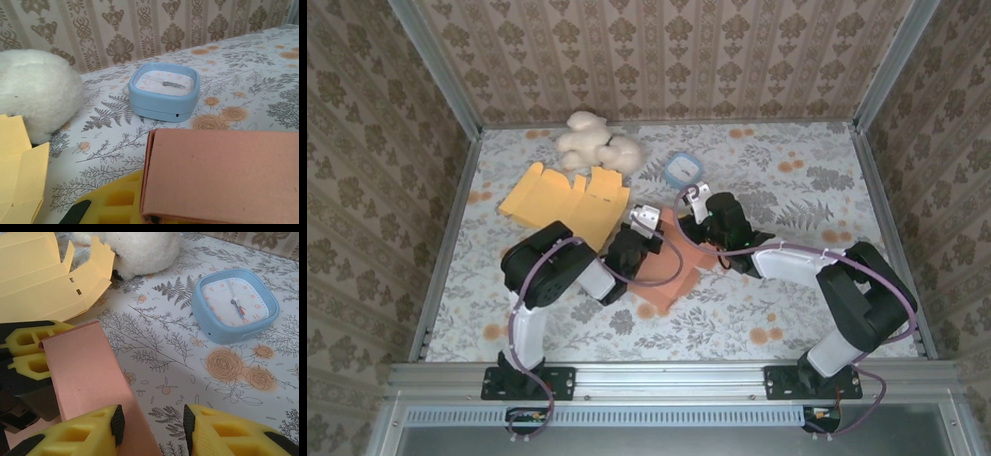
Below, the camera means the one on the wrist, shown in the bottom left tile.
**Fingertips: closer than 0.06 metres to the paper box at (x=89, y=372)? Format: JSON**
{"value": true}

